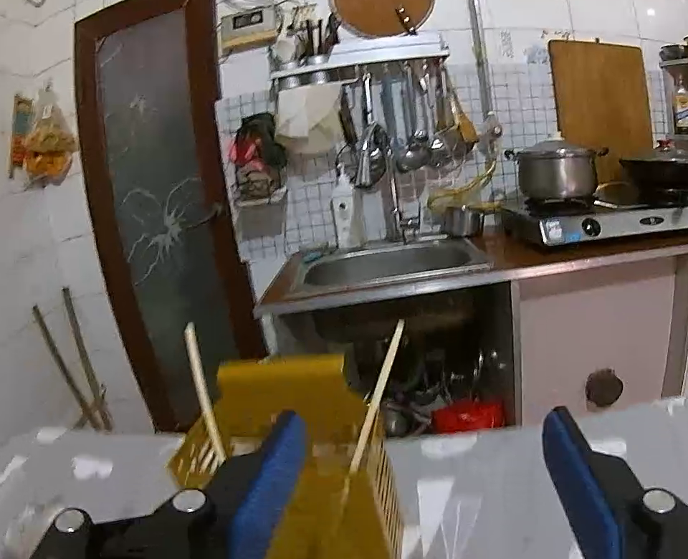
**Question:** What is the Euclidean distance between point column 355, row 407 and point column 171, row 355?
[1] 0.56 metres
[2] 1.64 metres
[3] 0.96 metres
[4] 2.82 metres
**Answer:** 2

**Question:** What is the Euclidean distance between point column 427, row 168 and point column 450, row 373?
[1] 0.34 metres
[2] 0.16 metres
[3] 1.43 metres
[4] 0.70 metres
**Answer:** 4

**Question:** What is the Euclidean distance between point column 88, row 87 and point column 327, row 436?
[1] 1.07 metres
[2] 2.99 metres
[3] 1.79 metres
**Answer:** 3

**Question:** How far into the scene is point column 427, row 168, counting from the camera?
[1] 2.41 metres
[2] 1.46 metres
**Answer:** 2

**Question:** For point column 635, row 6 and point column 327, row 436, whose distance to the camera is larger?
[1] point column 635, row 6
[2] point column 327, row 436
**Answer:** 1

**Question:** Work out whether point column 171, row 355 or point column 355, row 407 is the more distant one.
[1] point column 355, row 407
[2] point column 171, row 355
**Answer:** 2

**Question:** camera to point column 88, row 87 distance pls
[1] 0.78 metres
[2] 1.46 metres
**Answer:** 2

